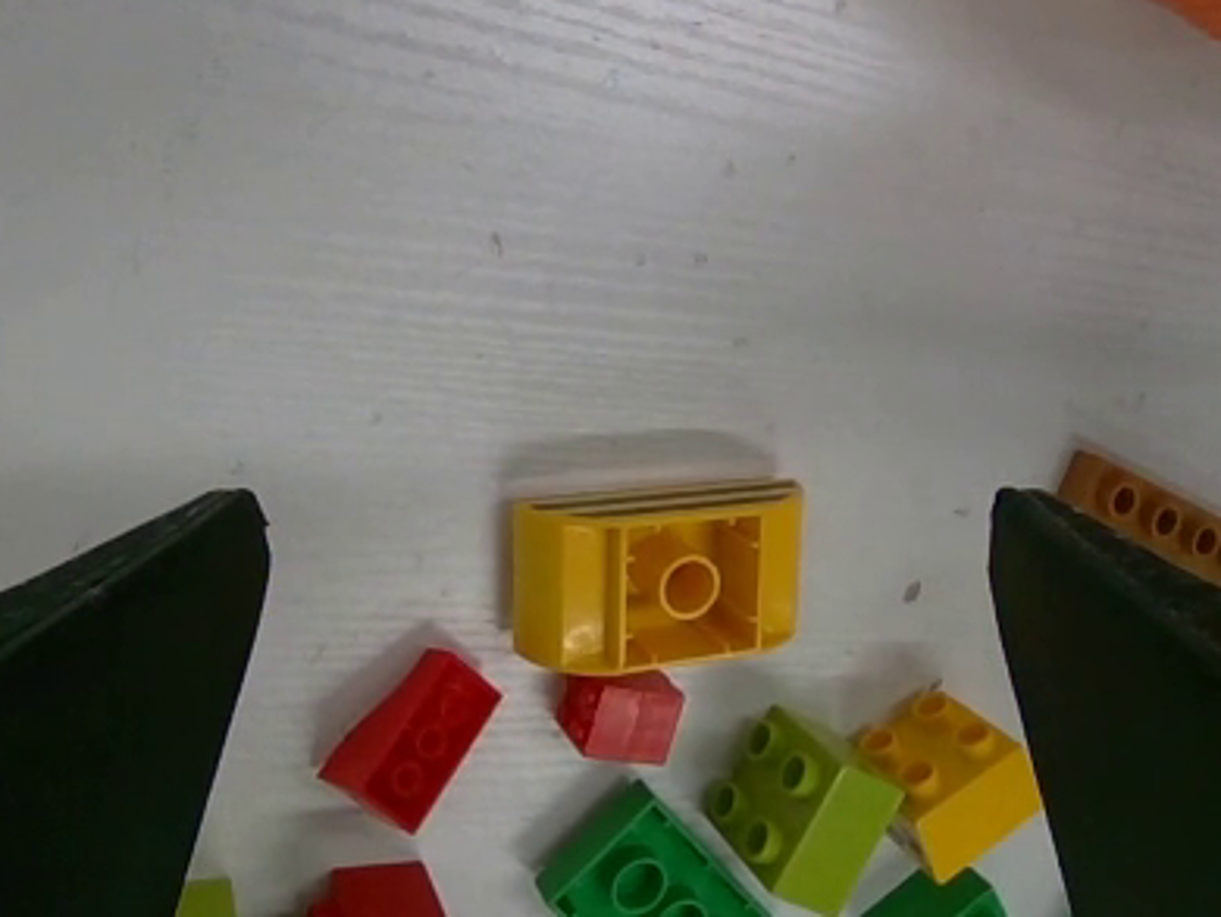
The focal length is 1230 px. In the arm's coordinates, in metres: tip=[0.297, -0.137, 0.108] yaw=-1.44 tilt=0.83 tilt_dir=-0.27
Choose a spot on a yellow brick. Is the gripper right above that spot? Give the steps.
Yellow brick: at (959, 771)
Going straight down, the gripper lands at: (438, 401)
Error right in the picture ≈ 0.109 m
Error up in the picture ≈ -0.088 m
Picture right, in the arm's axes = (cos(yaw), sin(yaw)) = (cos(-1.44), sin(-1.44)) = (0.130, -0.991)
Picture up, in the arm's axes = (-sin(yaw), cos(yaw)) = (0.991, 0.130)
Move = error right * picture right + error up * picture up = 0.109 * (0.130, -0.991) + (-0.088) * (0.991, 0.130) = (-0.073, -0.119) m
New position = tip + move = (0.297, -0.137) + (-0.073, -0.119) = (0.224, -0.256) m
Length of the move = sqrt((-0.073)^2 + (-0.119)^2) = 0.140 m
Lined up (within 0.02 m)? 0.140 >= 0.02, so no
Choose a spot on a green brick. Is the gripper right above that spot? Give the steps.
Green brick: at (640, 890)
Going straight down, the gripper lands at: (438, 401)
Error right in the picture ≈ 0.040 m
Error up in the picture ≈ -0.111 m
Picture right, in the arm's axes = (cos(yaw), sin(yaw)) = (cos(-1.44), sin(-1.44)) = (0.130, -0.991)
Picture up, in the arm's axes = (-sin(yaw), cos(yaw)) = (0.991, 0.130)
Move = error right * picture right + error up * picture up = 0.040 * (0.130, -0.991) + (-0.111) * (0.991, 0.130) = (-0.105, -0.054) m
New position = tip + move = (0.297, -0.137) + (-0.105, -0.054) = (0.192, -0.191) m
Length of the move = sqrt((-0.105)^2 + (-0.054)^2) = 0.118 m
Lined up (within 0.02 m)? 0.118 >= 0.02, so no
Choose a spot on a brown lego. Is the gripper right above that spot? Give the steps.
Brown lego: at (1191, 536)
Going straight down, the gripper lands at: (438, 401)
Error right in the picture ≈ 0.188 m
Error up in the picture ≈ -0.046 m
Picture right, in the arm's axes = (cos(yaw), sin(yaw)) = (cos(-1.44), sin(-1.44)) = (0.130, -0.991)
Picture up, in the arm's axes = (-sin(yaw), cos(yaw)) = (0.991, 0.130)
Move = error right * picture right + error up * picture up = 0.188 * (0.130, -0.991) + (-0.046) * (0.991, 0.130) = (-0.021, -0.192) m
New position = tip + move = (0.297, -0.137) + (-0.021, -0.192) = (0.276, -0.329) m
Length of the move = sqrt((-0.021)^2 + (-0.192)^2) = 0.193 m
Lined up (within 0.02 m)? 0.193 >= 0.02, so no
